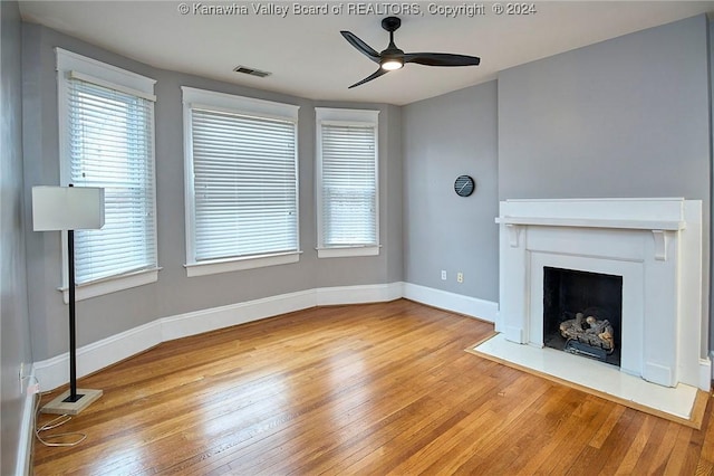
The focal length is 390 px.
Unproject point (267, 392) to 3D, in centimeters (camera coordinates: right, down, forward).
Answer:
(-63, 108, 270)

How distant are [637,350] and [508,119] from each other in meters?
2.23

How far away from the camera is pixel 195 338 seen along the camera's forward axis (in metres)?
3.82

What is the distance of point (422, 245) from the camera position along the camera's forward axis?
16.3 feet

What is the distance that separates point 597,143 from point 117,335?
4265mm

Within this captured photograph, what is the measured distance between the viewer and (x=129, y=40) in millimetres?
2945

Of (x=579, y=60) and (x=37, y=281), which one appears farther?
(x=579, y=60)

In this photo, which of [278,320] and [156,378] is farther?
[278,320]

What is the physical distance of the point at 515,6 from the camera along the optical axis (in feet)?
8.16

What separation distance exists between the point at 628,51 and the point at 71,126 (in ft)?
13.8

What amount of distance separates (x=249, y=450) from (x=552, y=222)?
2.78 metres

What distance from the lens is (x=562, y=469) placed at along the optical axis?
6.28 ft

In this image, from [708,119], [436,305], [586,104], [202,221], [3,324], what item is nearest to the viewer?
[3,324]

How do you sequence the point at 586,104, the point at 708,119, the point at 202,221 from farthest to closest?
1. the point at 202,221
2. the point at 586,104
3. the point at 708,119

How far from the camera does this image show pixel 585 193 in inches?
126

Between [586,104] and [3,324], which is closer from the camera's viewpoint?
[3,324]

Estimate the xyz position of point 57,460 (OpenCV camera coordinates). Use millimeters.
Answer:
(-1558, 1158, 2006)

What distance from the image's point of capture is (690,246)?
8.75 ft

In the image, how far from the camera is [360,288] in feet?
16.5

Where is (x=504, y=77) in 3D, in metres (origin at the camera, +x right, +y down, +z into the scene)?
(1.41, -1.53, 3.68)

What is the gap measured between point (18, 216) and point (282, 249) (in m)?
2.53

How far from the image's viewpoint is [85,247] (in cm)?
294

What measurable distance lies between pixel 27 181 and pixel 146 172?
94cm
